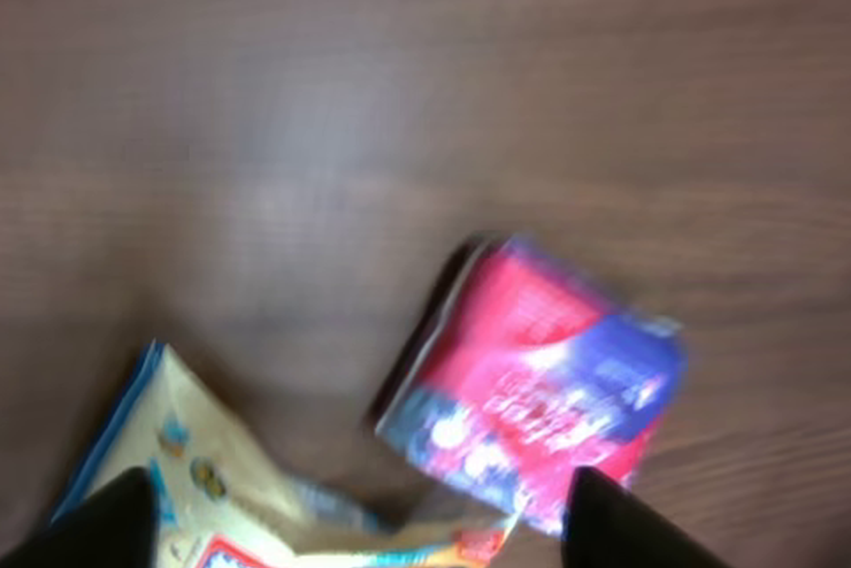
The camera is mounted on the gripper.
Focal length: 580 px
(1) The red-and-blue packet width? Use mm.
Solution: 135 mm
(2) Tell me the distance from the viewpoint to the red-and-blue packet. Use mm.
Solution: 283 mm
